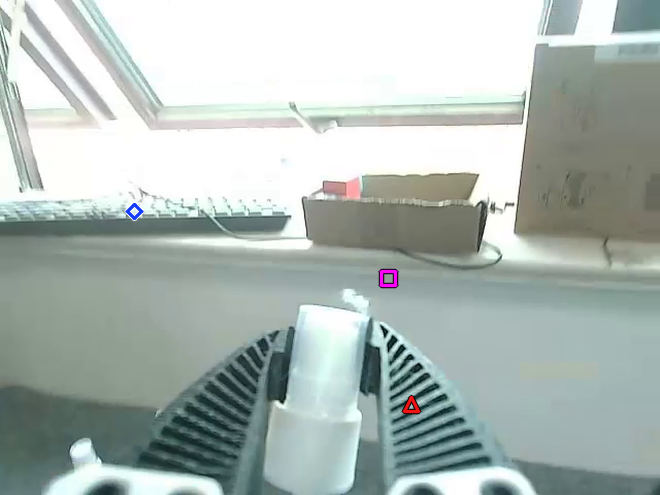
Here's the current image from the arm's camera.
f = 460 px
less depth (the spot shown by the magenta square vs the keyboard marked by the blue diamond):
the spot shown by the magenta square
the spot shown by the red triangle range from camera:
10 cm
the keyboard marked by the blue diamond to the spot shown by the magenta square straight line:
38 cm
